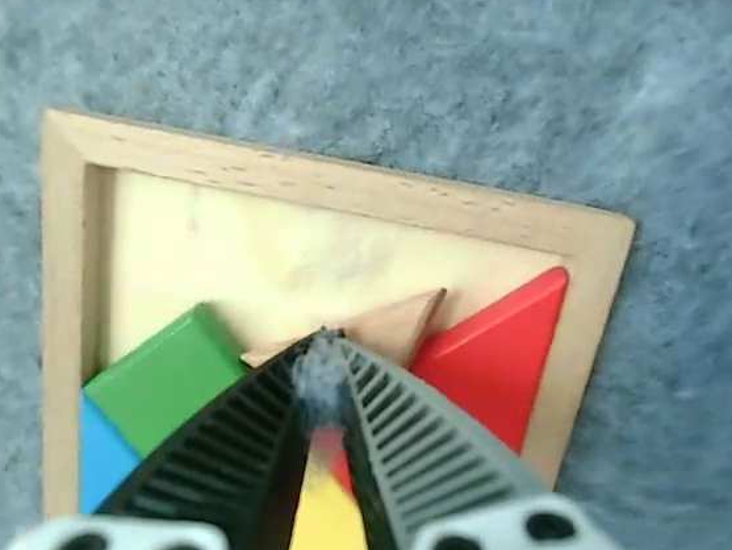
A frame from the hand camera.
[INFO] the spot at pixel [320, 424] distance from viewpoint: 11.6 centimetres
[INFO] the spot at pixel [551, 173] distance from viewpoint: 12.0 centimetres
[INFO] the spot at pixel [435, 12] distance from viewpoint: 11.2 centimetres
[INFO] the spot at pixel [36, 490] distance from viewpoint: 16.1 centimetres
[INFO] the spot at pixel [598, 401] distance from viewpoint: 13.5 centimetres
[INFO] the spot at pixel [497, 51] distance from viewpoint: 11.3 centimetres
